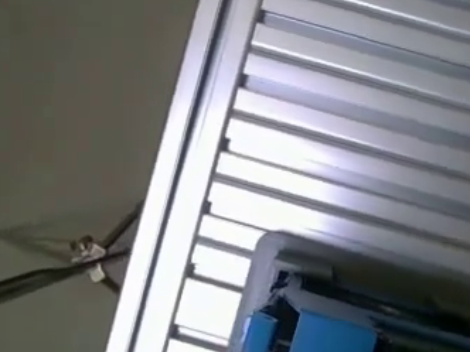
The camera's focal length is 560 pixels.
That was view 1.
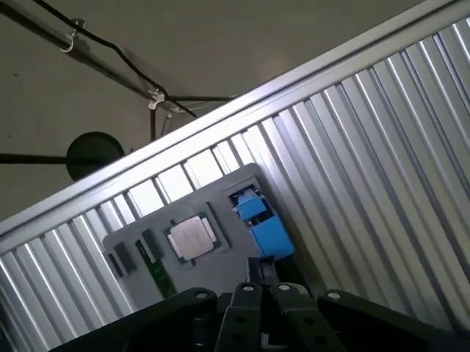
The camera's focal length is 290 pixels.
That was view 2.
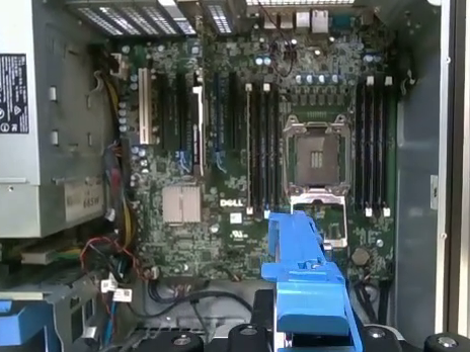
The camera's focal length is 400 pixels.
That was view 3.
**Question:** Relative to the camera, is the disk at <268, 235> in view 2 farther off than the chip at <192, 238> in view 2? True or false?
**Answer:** false

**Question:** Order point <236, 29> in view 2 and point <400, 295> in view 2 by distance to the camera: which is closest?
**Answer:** For point <236, 29> in view 2 versus point <400, 295> in view 2, closer to the camera is point <400, 295> in view 2.

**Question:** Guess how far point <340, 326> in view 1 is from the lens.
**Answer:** Point <340, 326> in view 1 has a depth from the camera of 176 mm.

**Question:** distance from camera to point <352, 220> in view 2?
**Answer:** The camera sees point <352, 220> in view 2 at a depth of 336 mm.

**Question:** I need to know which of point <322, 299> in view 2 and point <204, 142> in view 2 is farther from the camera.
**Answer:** Between point <322, 299> in view 2 and point <204, 142> in view 2, the greater distance from the camera belongs to point <204, 142> in view 2.

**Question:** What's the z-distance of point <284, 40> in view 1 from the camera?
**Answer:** Measured from the camera, point <284, 40> in view 1 is 344 mm away.

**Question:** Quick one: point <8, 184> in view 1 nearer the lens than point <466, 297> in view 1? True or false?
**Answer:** false

